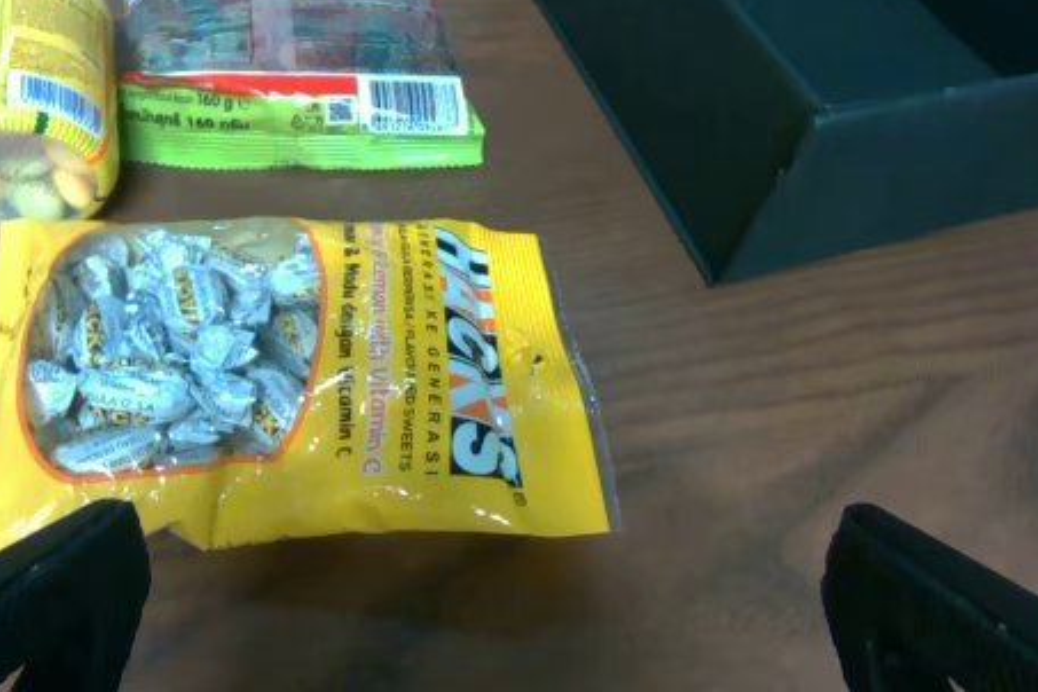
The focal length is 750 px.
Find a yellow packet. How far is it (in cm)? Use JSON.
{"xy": [282, 379], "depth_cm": 19.7}
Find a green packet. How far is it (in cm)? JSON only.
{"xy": [287, 72], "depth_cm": 26.6}
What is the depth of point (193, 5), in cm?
28.8
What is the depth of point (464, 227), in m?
0.26
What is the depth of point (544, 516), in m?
0.19
